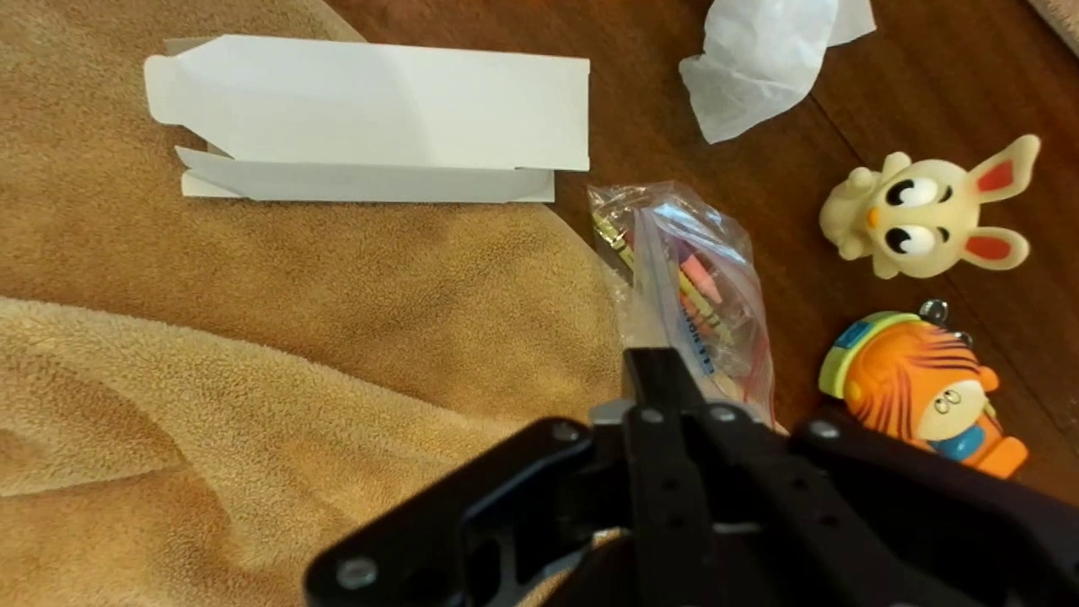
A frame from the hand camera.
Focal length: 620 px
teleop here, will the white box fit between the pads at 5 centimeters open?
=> No
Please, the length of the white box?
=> 19.5 centimeters
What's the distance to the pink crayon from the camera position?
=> 35.5 centimeters
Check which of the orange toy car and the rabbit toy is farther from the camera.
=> The orange toy car
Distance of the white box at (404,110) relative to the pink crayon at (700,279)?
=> 18.5 centimeters
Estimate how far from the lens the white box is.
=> 28.6 centimeters
